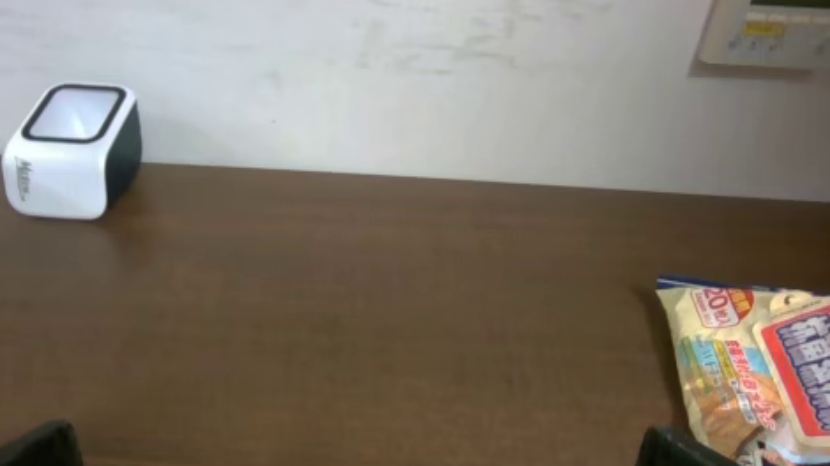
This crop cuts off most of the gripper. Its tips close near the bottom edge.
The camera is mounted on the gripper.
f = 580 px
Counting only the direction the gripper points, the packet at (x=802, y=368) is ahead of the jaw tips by 18.9 centimetres.
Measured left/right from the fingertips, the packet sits 24.8 centimetres to the right.
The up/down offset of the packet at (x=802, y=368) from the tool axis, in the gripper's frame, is 12.4 centimetres down.
